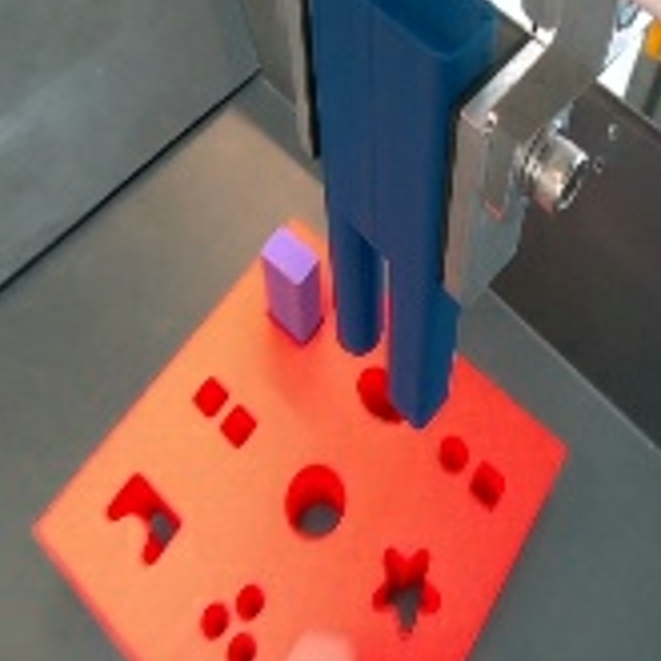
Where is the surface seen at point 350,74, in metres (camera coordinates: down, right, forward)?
(-0.038, 0.004, 0.123)

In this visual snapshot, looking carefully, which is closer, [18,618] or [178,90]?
[18,618]

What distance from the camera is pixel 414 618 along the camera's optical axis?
1.265ft

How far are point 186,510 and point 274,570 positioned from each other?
60mm

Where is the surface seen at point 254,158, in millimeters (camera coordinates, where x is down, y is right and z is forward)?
(-116, -67, 561)

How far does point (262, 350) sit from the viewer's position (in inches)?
16.65

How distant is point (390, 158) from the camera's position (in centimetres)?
12.6

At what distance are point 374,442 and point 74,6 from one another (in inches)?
14.70

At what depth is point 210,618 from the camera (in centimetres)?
36.1

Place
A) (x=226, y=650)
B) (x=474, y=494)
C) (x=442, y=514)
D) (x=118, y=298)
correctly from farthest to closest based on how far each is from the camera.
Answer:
(x=118, y=298) > (x=474, y=494) > (x=442, y=514) > (x=226, y=650)

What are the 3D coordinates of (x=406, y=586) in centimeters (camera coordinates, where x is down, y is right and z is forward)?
(11.9, 4.8, 38.8)

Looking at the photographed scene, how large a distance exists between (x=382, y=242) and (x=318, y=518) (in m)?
0.29

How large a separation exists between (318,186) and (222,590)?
11.10 inches

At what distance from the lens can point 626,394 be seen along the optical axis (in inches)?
17.35

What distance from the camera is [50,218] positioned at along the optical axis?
51.9cm

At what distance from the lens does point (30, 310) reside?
501 millimetres

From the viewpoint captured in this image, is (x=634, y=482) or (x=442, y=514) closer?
(x=442, y=514)

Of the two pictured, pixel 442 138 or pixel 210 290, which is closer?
pixel 442 138

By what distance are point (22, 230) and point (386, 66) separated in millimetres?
472

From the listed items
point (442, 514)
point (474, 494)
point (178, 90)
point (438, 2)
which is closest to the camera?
point (438, 2)

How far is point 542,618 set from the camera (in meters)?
0.39

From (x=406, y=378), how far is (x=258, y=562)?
0.22 metres

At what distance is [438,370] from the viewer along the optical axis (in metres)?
0.17
